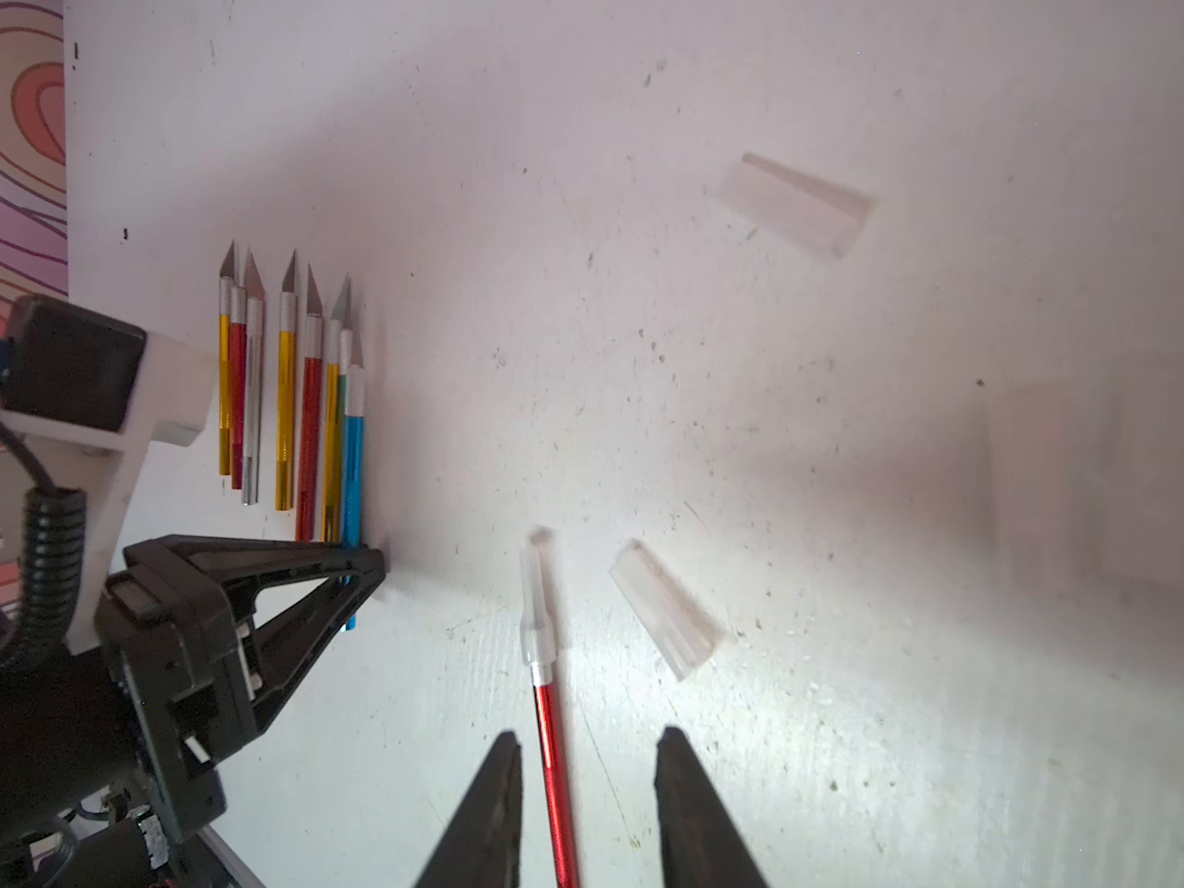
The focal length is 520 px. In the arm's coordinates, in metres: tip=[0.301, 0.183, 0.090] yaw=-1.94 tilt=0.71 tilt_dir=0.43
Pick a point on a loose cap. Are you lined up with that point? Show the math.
Loose cap: at (668, 609)
Spot straight below the gripper: (731, 638)
Gap right in the image ≈ -0.021 m
Gap up in the image ≈ 0.007 m
Image right, in the arm's axes = (cos(yaw), sin(yaw)) = (cos(-1.94), sin(-1.94)) = (-0.361, -0.933)
Image up, in the arm's axes = (-sin(yaw), cos(yaw)) = (0.933, -0.361)
Move = gap right × image right + gap up × image up = -0.021 × (-0.361, -0.933) + 0.007 × (0.933, -0.361) = (0.014, 0.017) m
Goal = tip + move = (0.301, 0.183) + (0.014, 0.017) = (0.315, 0.200) m
Length of the move = √(0.014² + 0.017²) = 0.022 m
Lined up (within 0.02 m)? 0.022 ≥ 0.02, so no
